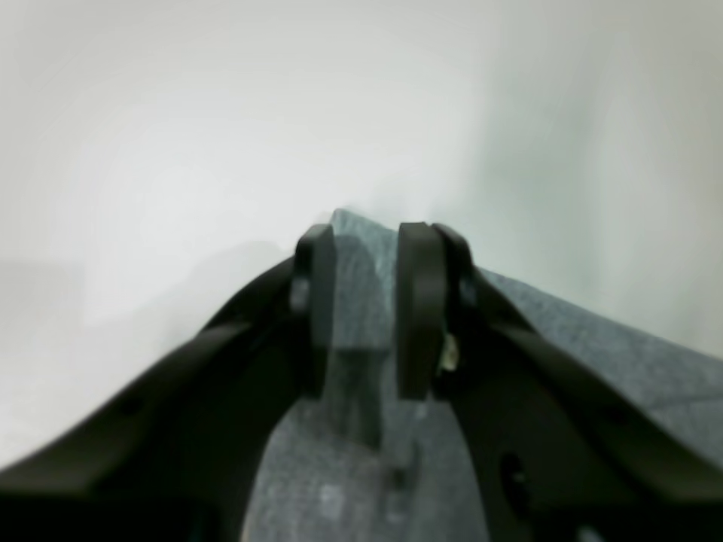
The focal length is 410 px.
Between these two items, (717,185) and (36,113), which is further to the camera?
(717,185)

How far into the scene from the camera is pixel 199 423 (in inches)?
2.57

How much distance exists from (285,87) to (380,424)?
136 millimetres

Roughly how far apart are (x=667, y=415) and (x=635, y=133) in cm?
13.9

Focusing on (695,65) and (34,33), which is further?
(695,65)

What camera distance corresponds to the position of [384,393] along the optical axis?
14.6 cm

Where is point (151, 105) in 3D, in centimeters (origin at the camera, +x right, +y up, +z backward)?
(-7.8, 6.2, -15.7)

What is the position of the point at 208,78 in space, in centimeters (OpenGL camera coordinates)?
(-5.9, 7.5, -16.3)

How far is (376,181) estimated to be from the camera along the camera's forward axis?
17.0 cm

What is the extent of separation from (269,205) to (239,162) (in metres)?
0.020

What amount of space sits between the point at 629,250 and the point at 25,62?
26.1cm

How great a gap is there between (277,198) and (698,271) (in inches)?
8.22

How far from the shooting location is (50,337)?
14.0 centimetres

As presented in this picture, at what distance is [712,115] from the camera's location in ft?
0.694

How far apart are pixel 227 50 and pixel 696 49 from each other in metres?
0.244

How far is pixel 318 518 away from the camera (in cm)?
14.6

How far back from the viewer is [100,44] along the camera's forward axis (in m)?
0.157

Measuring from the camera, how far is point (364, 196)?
0.552 ft

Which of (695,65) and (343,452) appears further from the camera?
(695,65)

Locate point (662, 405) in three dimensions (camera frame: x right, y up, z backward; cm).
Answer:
(14.2, -6.3, -18.4)

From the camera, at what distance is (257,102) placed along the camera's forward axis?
165 mm
